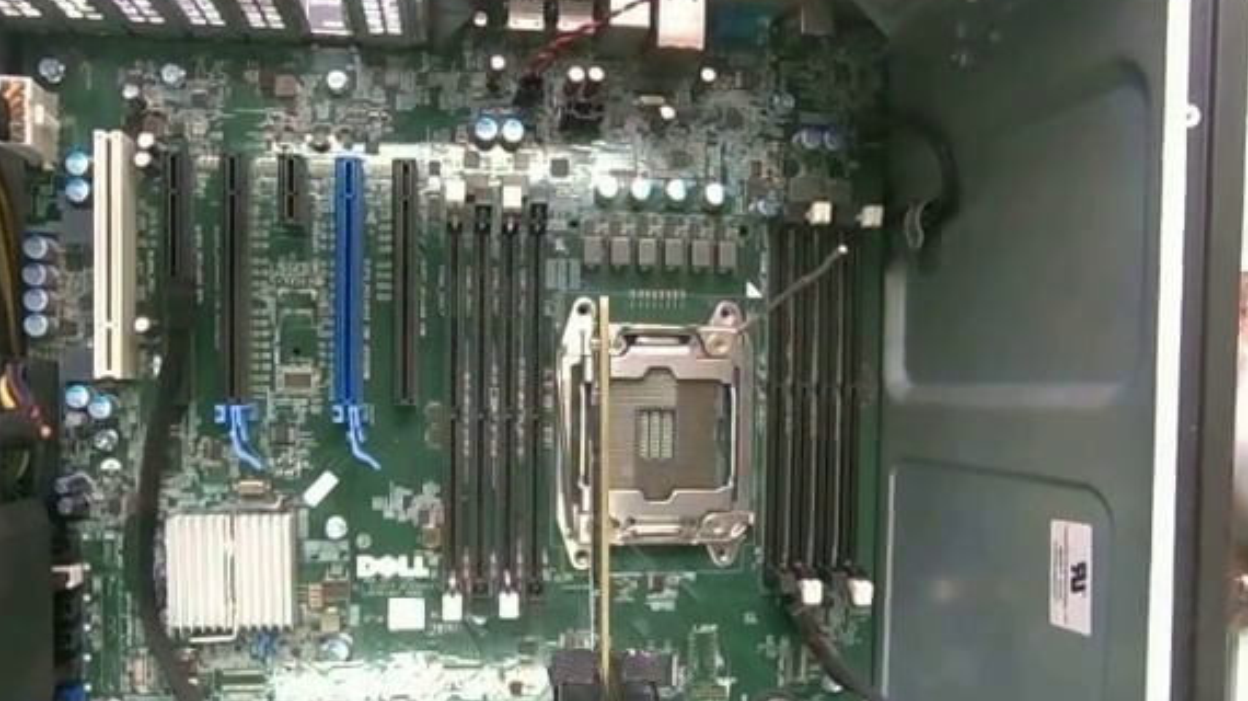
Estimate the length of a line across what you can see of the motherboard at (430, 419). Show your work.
True size ~ 30.5 cm
Endpoints: (64, 428), (874, 410)
Apparent size = sqrt((874 - 64)**2 + (428 - 410)**2) = 810 px
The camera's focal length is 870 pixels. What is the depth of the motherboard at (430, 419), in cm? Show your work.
Distance from the camera = focal length * true size / apparent size = 870 * 30.5 / 810 = 32.8 cm
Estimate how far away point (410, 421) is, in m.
0.33
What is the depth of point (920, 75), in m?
0.32
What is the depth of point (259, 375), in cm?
31.9
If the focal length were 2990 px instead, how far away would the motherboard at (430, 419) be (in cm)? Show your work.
Distance from the camera = focal length * true size / apparent size = 2990 * 30.5 / 810 = 112.6 cm
